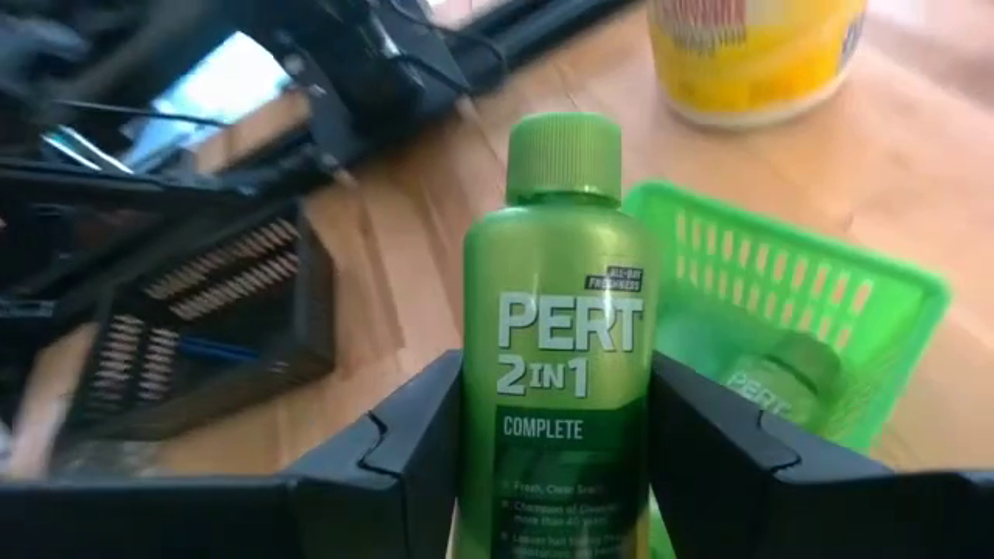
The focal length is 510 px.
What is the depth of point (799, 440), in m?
0.066
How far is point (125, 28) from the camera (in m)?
0.569
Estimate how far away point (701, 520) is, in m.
0.074
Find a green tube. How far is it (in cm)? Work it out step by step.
Position in the image: (561, 253)
Endpoints: (465, 334), (651, 340)
Apparent size = sqrt((651 - 465)**2 + (340 - 334)**2) = 186 px
True size ~ 3.3 cm
Distance = focal length * true size / apparent size = 510 * 3.3 / 186 = 9.0 cm
